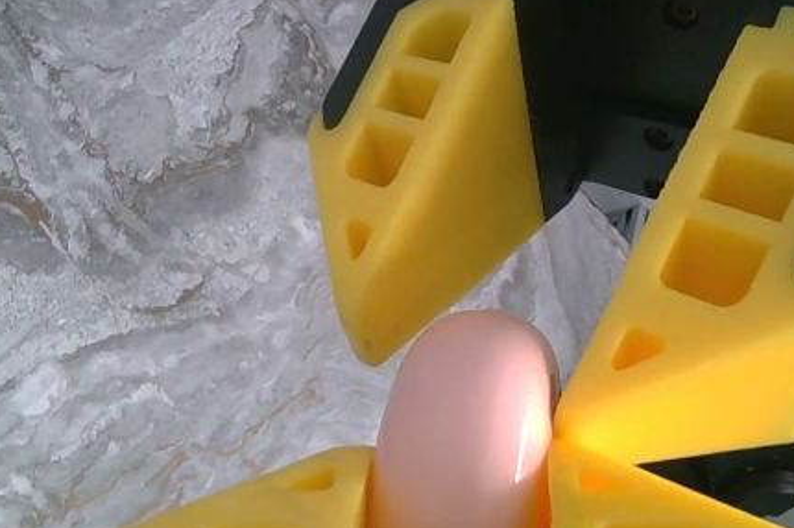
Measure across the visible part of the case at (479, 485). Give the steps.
Real size ≈ 2.0 cm
Edges: (370, 479), (546, 489)
Apparent size = √((546 − 370)² + (489 − 479)²) = 176 px
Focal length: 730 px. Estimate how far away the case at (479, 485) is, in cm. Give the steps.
Depth = focal length × real size / apparent size = 730 × 2.0 / 176 = 8.3 cm
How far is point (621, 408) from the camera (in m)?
0.087
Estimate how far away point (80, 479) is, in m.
0.286
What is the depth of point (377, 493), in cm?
7.9
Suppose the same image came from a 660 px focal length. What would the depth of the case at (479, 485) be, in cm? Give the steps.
Depth = focal length × real size / apparent size = 660 × 2.0 / 176 = 7.5 cm
